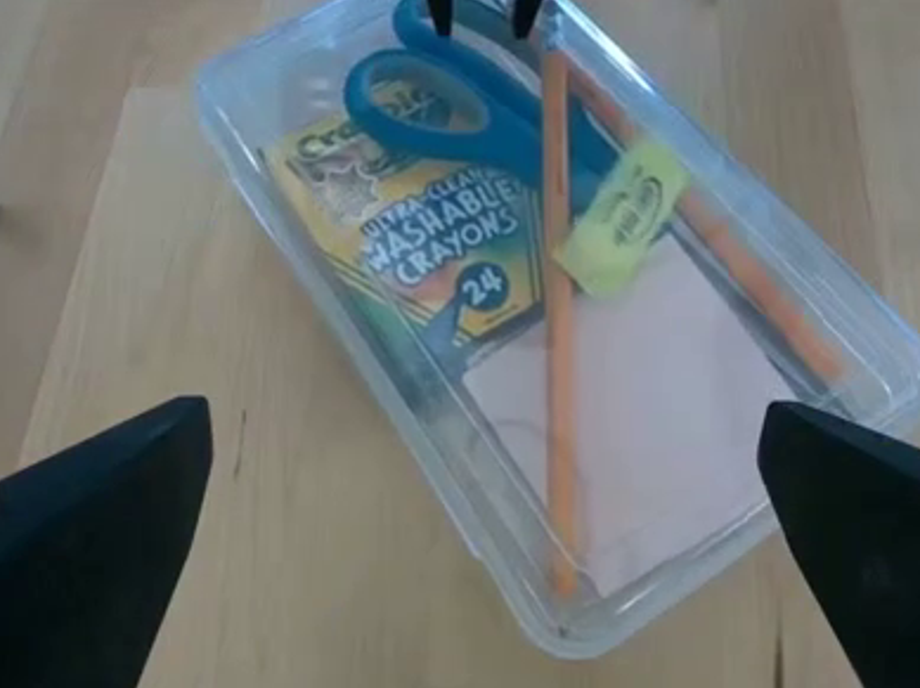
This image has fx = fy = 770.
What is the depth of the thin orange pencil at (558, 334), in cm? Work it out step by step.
Physical size ≈ 17.3 cm
Edges: (553, 50), (564, 596)
Size in the image = √((564 − 553)² + (596 − 50)²) = 546 px
Distance from the camera = focal length × physical size / size in the image = 770 × 17.3 / 546 = 24.4 cm
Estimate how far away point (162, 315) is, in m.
0.27
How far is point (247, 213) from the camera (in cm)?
28.4
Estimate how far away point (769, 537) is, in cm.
22.7
